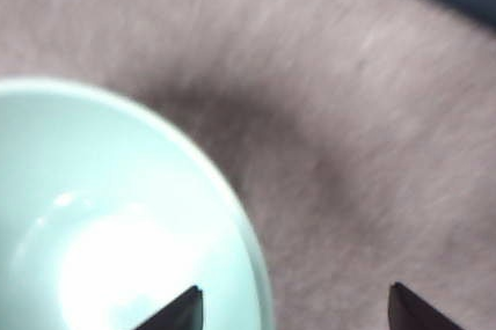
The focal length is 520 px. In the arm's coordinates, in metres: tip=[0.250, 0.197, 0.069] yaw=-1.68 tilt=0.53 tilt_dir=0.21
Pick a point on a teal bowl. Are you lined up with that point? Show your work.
Teal bowl: at (72, 212)
Where the gripper would land: (322, 287)
Error right in the image ≈ -0.081 m
Error up in the image ≈ 0.023 m
Image right, in the arm's axes = (cos(yaw), sin(yaw)) = (cos(-1.68), sin(-1.68)) = (-0.109, -0.994)
Image up, in the arm's axes = (-sin(yaw), cos(yaw)) = (0.994, -0.109)
Move = error right × image right + error up × image up = -0.081 × (-0.109, -0.994) + 0.023 × (0.994, -0.109) = (0.032, 0.078) m
Goal = tip + move = (0.250, 0.197) + (0.032, 0.078) = (0.282, 0.275) m
Distance to move = √(0.032² + 0.078²) = 0.084 m
Lined up (within 0.02 m)? 0.084 ≥ 0.02, so no
